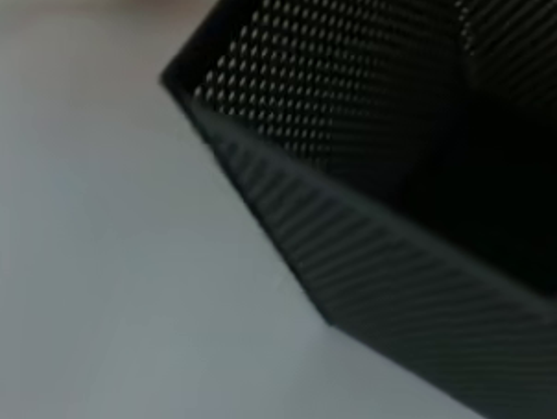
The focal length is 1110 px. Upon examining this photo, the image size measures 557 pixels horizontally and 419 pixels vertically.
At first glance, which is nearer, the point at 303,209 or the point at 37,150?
the point at 303,209

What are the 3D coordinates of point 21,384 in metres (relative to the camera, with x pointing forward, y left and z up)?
(0.284, 0.063, -0.044)

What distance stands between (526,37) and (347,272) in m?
0.073

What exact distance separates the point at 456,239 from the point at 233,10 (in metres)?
0.106

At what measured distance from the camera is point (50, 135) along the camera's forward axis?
0.316 metres

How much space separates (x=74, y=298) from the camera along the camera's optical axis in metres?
0.292

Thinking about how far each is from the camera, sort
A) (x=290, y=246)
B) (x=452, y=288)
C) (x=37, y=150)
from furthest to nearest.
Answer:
(x=37, y=150)
(x=290, y=246)
(x=452, y=288)

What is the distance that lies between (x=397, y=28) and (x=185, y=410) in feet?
0.345

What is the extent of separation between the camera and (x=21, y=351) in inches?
11.36

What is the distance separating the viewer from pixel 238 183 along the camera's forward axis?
0.199 meters

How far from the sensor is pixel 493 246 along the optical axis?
26.4cm

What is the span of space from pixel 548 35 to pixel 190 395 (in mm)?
119

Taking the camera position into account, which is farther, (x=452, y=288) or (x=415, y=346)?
(x=415, y=346)

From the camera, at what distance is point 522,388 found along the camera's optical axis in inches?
7.85

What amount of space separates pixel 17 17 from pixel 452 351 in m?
0.186

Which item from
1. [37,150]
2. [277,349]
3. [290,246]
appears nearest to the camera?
[290,246]

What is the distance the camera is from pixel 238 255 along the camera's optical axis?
0.285m

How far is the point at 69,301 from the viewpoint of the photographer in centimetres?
29.1

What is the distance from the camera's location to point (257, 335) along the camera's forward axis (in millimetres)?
274

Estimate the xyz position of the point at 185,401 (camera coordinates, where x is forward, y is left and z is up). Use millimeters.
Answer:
(271, 22, -46)

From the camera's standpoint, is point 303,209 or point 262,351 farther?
point 262,351

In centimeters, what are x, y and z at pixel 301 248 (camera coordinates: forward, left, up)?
(21.4, -0.4, -0.7)

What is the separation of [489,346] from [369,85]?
68mm
